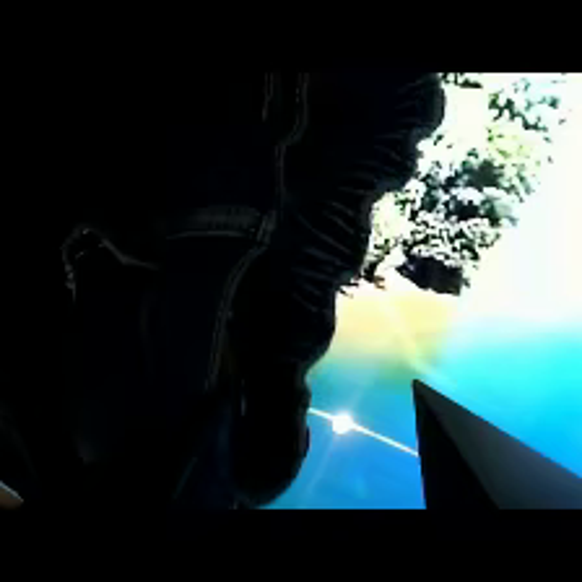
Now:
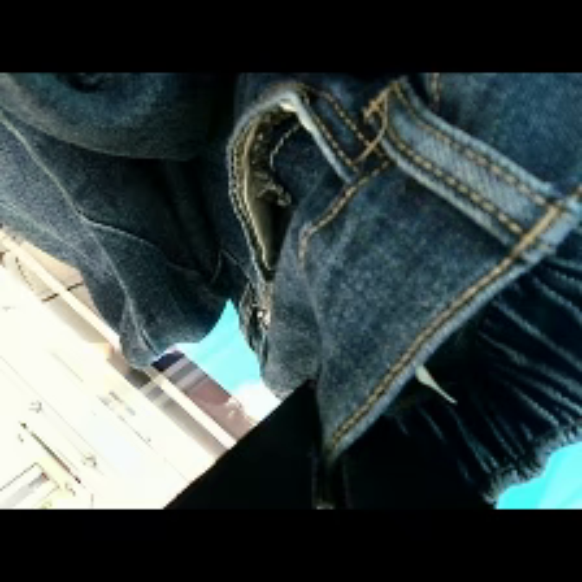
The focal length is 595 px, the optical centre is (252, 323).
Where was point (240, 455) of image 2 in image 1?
on the gripper
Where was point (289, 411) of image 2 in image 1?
on the gripper
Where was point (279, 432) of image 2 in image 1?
on the gripper
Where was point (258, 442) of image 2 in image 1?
on the gripper
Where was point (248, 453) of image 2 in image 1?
on the gripper
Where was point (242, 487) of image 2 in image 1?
on the gripper
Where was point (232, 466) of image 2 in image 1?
on the gripper
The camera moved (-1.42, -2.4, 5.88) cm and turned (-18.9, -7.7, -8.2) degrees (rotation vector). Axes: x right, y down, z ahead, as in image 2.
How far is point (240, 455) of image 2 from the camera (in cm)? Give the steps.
In image 1: it moves with the camera, so can't triangulate
Depth by eye ≈ 11.6 cm
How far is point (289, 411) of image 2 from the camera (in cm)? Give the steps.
In image 1: it moves with the camera, so can't triangulate
Depth by eye ≈ 13.9 cm
